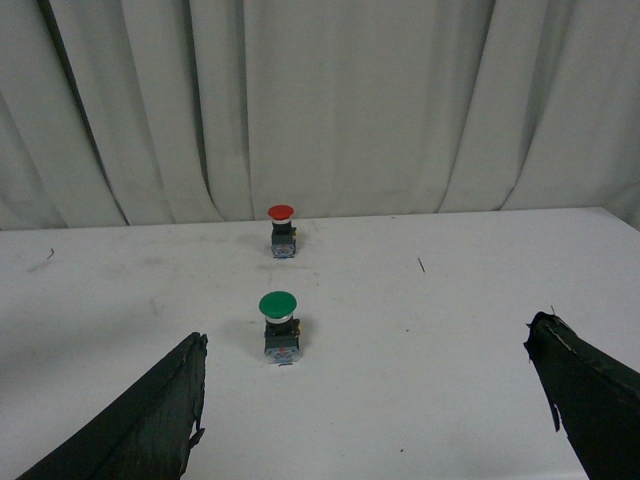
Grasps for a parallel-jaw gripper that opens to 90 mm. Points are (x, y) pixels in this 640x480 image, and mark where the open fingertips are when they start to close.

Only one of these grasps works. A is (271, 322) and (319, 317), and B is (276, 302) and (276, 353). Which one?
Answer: B

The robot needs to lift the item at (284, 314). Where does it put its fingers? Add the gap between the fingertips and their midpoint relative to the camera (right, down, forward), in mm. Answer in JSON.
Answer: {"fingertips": [[251, 326], [308, 324]], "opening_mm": 59, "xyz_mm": [-42, 84, 415]}

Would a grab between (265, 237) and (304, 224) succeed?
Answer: Yes

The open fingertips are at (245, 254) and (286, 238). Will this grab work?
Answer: No

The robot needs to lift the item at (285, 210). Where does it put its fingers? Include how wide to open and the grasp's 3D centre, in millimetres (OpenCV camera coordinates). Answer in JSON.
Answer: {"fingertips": [[255, 226], [309, 228]], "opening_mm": 84, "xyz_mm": [-58, -26, 602]}

